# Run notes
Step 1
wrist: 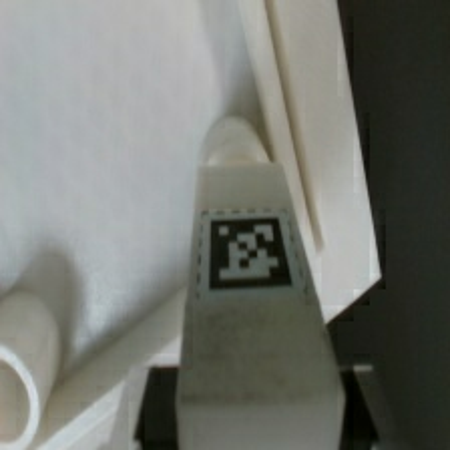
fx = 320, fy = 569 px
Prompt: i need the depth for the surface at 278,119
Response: 0.120 meters

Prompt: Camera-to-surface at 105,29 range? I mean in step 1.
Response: 0.134 meters

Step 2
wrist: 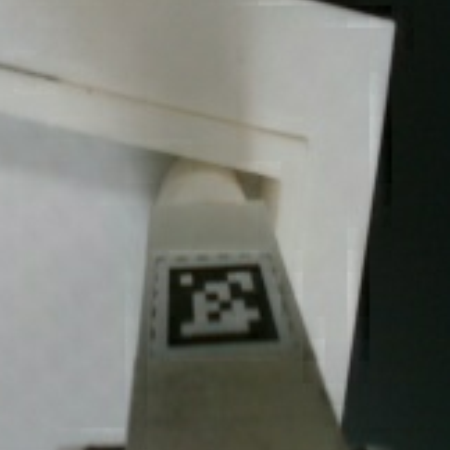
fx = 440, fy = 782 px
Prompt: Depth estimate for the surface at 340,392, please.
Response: 0.136 meters

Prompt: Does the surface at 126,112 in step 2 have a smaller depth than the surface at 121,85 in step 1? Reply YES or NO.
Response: YES

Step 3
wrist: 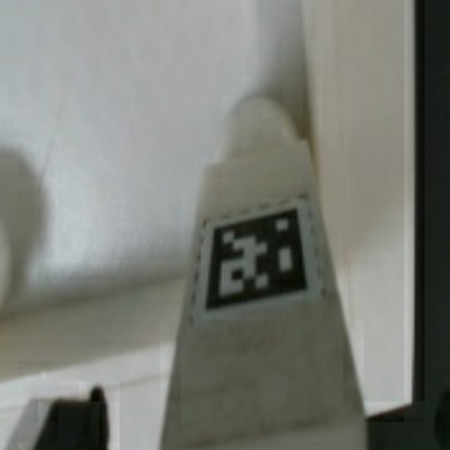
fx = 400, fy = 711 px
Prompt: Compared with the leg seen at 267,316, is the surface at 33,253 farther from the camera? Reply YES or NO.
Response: YES

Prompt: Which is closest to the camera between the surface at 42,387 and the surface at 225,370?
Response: the surface at 225,370

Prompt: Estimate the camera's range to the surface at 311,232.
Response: 0.088 meters

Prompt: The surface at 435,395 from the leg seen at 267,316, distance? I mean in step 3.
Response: 0.129 meters

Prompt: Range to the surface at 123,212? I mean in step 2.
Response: 0.148 meters

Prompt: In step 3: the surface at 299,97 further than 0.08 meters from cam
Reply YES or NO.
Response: YES

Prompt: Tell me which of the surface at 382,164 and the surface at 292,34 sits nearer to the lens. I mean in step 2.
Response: the surface at 292,34

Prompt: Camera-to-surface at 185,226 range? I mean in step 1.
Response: 0.154 meters

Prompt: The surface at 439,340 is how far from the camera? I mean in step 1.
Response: 0.181 meters

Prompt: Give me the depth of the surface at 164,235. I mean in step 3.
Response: 0.154 meters

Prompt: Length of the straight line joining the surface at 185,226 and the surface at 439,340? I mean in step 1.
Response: 0.148 meters

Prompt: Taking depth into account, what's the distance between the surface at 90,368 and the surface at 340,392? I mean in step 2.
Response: 0.086 meters

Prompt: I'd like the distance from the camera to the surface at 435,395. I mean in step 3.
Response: 0.169 meters

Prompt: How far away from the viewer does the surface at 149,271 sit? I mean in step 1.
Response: 0.157 meters

